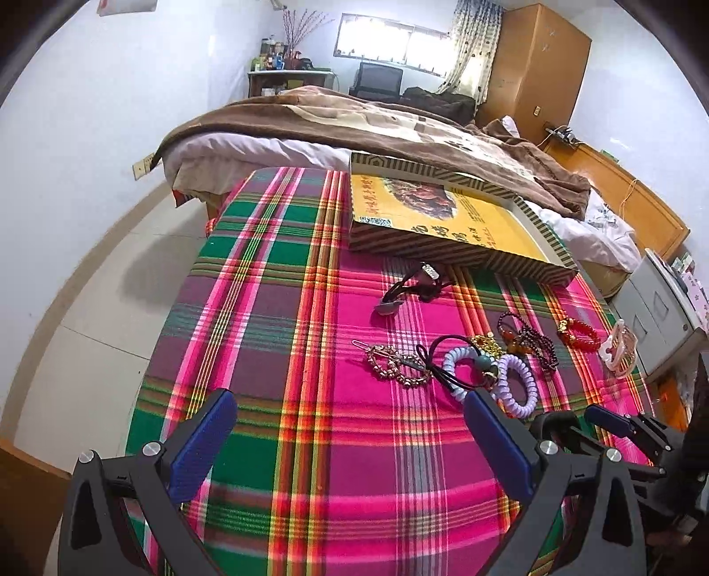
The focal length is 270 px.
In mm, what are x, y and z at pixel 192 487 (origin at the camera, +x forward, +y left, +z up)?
(61, 50, -55)

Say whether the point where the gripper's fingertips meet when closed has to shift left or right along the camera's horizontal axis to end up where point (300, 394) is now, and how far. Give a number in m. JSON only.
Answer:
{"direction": "left", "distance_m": 0.032}

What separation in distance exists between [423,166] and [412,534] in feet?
1.582

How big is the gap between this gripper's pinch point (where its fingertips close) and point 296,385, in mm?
54

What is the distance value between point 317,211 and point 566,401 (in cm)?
34.1

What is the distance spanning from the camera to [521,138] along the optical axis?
1385 millimetres

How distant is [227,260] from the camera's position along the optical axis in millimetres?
234

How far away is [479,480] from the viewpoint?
0.457 ft

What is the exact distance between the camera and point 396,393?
0.177 m

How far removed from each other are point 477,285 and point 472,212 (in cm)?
17.5

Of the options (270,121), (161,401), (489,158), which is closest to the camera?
(161,401)

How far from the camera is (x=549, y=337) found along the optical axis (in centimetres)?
23.6

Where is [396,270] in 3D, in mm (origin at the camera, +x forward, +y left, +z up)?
(260, -44, 38)

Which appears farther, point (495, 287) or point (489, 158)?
point (489, 158)

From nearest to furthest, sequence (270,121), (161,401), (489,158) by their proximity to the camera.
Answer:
(161,401), (270,121), (489,158)

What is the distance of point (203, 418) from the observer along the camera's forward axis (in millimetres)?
83

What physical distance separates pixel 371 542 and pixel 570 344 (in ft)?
0.931

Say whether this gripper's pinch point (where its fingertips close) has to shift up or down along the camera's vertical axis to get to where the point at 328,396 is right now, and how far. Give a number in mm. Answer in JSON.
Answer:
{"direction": "down", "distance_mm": 21}

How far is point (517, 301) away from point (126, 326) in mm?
1041

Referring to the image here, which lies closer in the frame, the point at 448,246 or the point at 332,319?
the point at 332,319

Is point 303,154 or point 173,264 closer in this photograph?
point 303,154

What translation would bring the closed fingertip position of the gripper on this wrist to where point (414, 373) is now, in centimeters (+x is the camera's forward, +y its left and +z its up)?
(5.8, -4.5, -1.1)

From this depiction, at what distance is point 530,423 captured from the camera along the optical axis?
0.557 feet

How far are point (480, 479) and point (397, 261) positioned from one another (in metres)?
0.210

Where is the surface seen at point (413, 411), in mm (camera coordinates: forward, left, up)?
(169, -41, -67)

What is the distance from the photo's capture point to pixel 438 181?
423mm

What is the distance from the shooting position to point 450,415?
17.0 centimetres
